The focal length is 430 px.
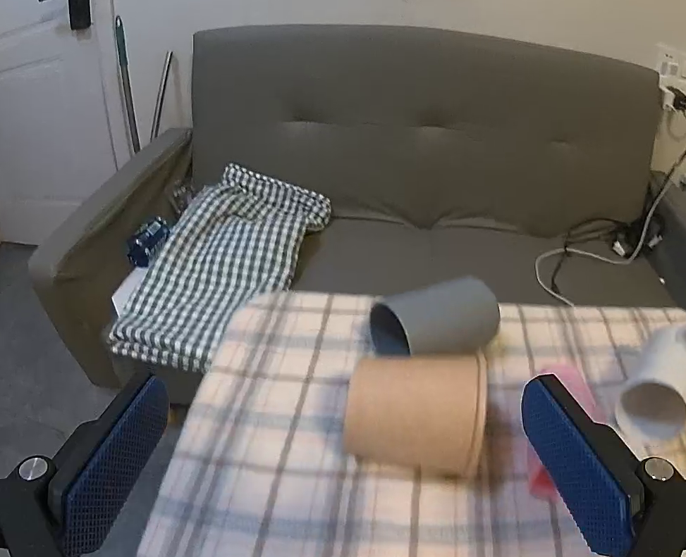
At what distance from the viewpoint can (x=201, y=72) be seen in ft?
2.987

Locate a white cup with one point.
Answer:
(659, 392)

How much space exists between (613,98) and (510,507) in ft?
3.082

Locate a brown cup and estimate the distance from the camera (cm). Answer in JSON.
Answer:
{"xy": [417, 417], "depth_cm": 25.5}

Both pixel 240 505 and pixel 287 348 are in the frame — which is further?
pixel 287 348

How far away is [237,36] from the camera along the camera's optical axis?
870 mm

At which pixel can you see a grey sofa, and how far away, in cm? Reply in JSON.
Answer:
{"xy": [422, 139], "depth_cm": 91.2}

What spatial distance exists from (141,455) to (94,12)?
1312 millimetres

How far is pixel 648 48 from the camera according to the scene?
2.598 feet

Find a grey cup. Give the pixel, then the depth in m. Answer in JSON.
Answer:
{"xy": [433, 327], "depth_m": 0.334}

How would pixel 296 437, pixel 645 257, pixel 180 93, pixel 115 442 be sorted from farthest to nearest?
pixel 180 93
pixel 645 257
pixel 296 437
pixel 115 442

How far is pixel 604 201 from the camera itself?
2.968 ft

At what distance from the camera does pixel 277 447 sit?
0.307m

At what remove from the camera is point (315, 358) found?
0.384 metres

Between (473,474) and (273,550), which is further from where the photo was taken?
(473,474)

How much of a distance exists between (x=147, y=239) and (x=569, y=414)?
863 mm

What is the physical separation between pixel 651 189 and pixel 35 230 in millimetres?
2062

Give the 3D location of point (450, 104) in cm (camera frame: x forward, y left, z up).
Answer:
(87.2, -23.6, 37.7)

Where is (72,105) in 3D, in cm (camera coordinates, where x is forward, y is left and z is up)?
(108.2, 84.7, 52.7)

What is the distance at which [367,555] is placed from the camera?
23.8 centimetres

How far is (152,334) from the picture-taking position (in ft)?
2.123
